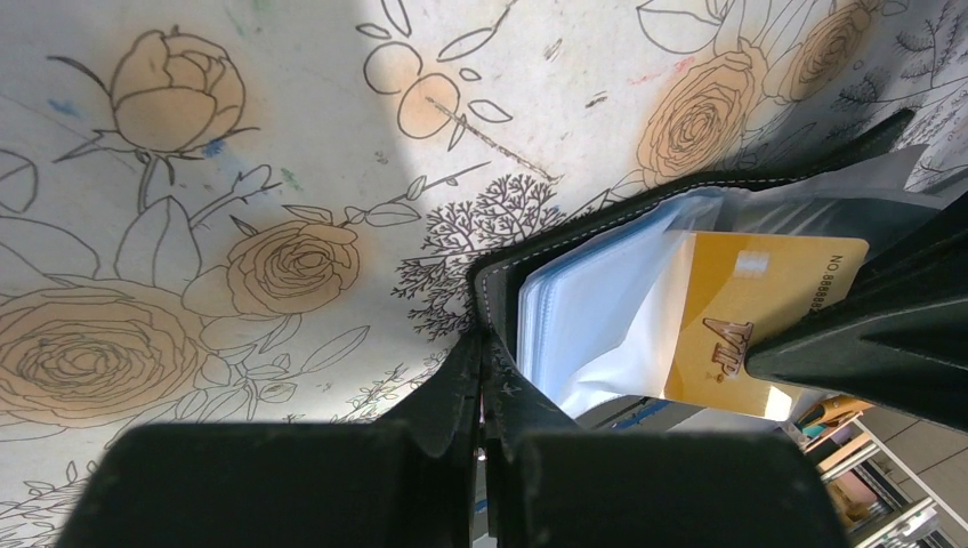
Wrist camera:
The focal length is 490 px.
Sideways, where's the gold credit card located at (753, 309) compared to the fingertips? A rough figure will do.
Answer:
Right 89 mm
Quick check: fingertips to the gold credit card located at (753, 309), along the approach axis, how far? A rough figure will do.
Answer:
13 mm
